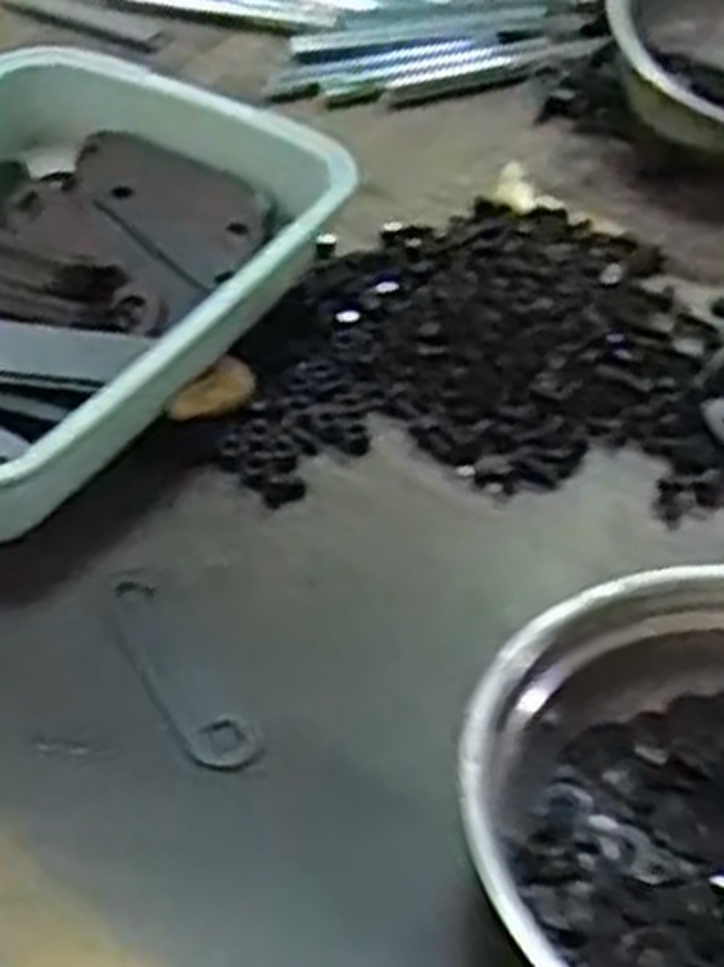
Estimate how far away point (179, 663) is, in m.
0.58
